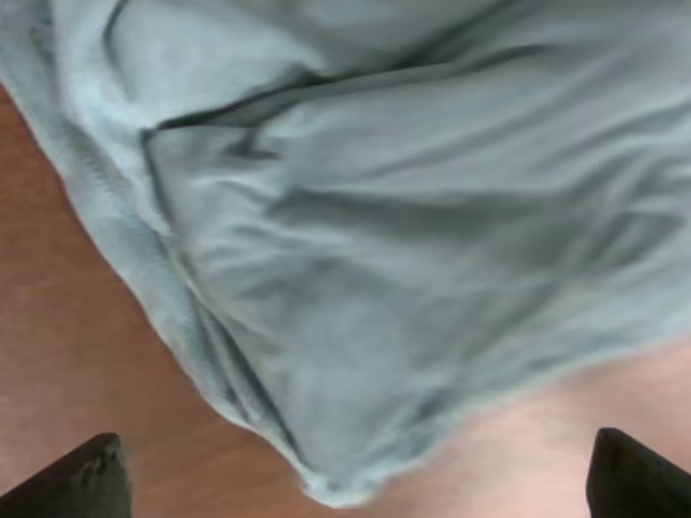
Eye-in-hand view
Estimate how far the grey-teal garment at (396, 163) sits to the left or right of the gripper tips. Answer in millimetres.
Answer:
Right by 10 millimeters
Quick one: in the hand's frame, is the grey-teal garment up or down from the tool line, and how far? Answer in millimetres.
Answer:
Up by 15 millimeters
Distance of the grey-teal garment from the lens?
Options: 185 millimeters | 391 millimeters
Answer:
185 millimeters
